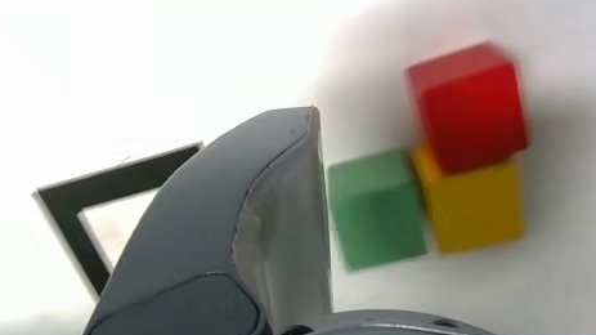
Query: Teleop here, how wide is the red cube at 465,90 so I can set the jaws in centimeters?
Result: About 4.1 centimeters
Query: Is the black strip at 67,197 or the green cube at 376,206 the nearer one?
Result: The green cube
